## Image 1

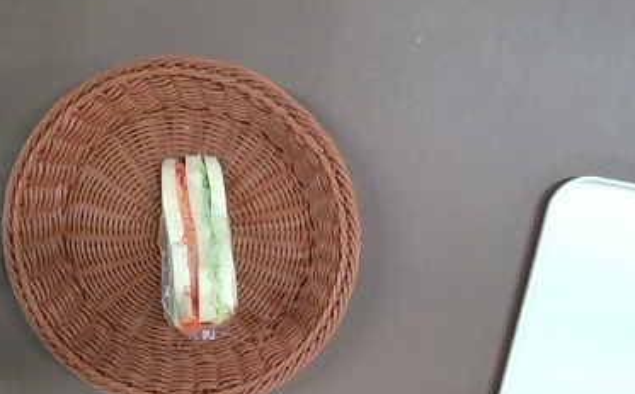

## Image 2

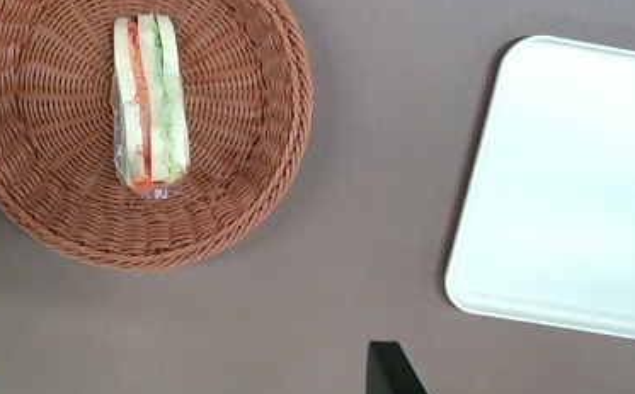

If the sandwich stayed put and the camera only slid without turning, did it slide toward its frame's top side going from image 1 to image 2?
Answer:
No.
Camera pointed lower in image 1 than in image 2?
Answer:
No.
